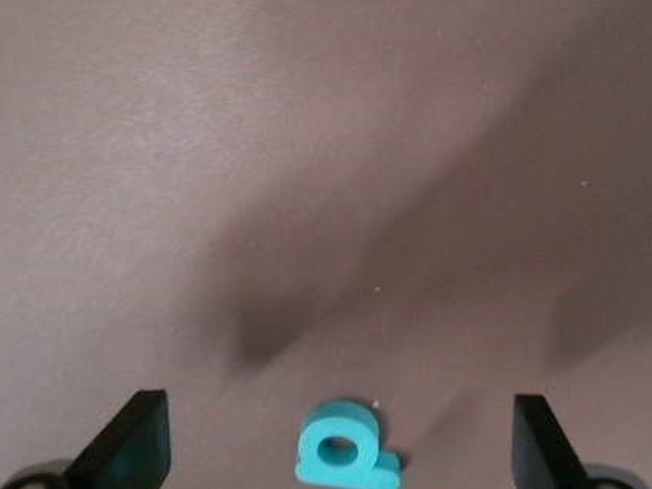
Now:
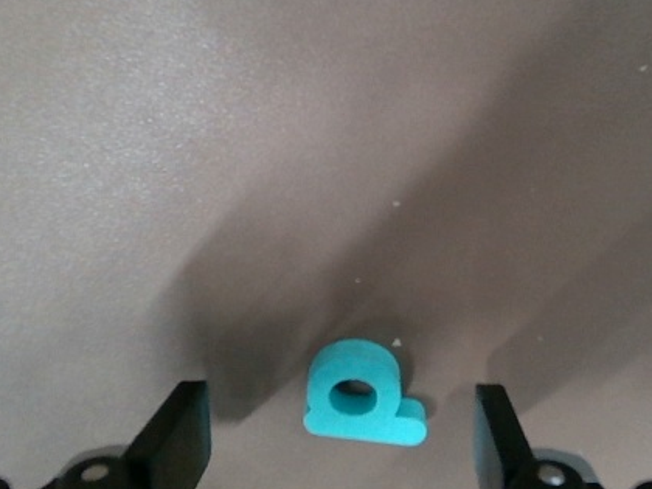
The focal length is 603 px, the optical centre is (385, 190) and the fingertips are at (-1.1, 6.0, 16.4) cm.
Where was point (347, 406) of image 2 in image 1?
[332, 459]
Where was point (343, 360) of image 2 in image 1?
[330, 419]
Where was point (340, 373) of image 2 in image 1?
[327, 429]
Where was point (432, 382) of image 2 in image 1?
[407, 436]
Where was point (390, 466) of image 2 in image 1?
out of view
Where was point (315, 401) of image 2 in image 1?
[306, 453]
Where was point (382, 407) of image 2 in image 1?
[362, 460]
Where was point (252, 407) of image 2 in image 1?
[251, 455]
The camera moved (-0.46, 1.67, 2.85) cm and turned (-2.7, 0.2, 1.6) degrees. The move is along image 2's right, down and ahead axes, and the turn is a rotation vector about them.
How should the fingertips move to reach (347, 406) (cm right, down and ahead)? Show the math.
In image 1: (332, 459)
Lens distortion: small, but there's too little parallax to triangulate reliably
Estimated depth ≈ 15.4 cm
Right of the camera = (x - centre x) · depth / focal length = (347 - 385) · 15.4 / 603 = -1.0 cm
Down from the camera = (y - centre y) · depth / focal length = (406 - 190) · 15.4 / 603 = 5.5 cm
From the fingertips = (right, down, depth) - fingertips = (-1.0, 5.5, 15.4) - (-1.1, 6.0, 16.4) = (0.1, -0.5, -1.0) cm
If I closed now, would that point be between the fingertips? yes
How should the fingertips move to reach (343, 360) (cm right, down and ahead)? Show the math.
In image 1: (330, 419)
Lens distortion: small
Without the rotation = (330, 419) rotated by (2.7, -0.2, -1.6) degrees = (335, 389)
Shift in y = 389 - 360 = 29 px
Pixels from centre = 389 - 190 = 199 px
Depth = (focal length · move down - pixels from centre · move ahead) / shift = (603 · 1.67 - 199 · 2.85) / 29 = (1007.01 - 567.15) / 29 = 439.86 / 29 = 15.2 cm
Right of the camera = (x - centre x) · depth / focal length = (343 - 385) · 15.2 / 603 = -1.1 cm
Down from the camera = (y - centre y) · depth / focal length = (360 - 190) · 15.2 / 603 = 4.3 cm
From the fingertips = (right, down, depth) - fingertips = (-1.1, 4.3, 15.2) - (-1.1, 6.0, 16.4) = (0.0, -1.7, -1.2) cm
If I closed now, would that point be between the fingertips? maybe
